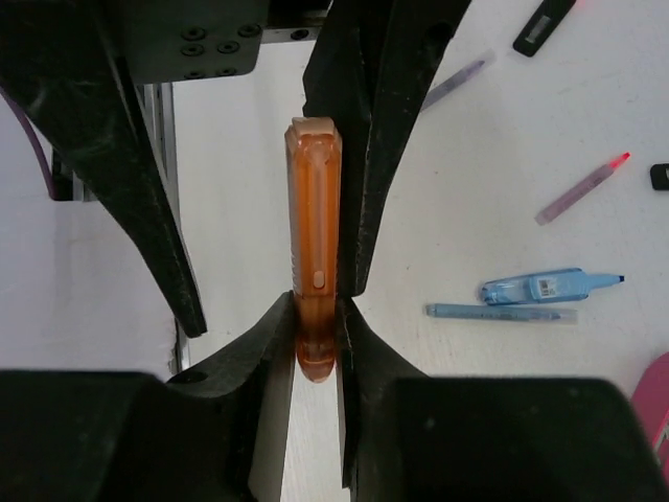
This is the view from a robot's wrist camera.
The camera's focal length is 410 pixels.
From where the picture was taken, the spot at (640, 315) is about 334 mm away.
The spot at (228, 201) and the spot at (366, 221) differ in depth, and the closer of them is the spot at (366, 221).
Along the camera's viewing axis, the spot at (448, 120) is 392 mm out.
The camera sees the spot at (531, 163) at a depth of 375 mm.
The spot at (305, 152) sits 98 mm from the camera.
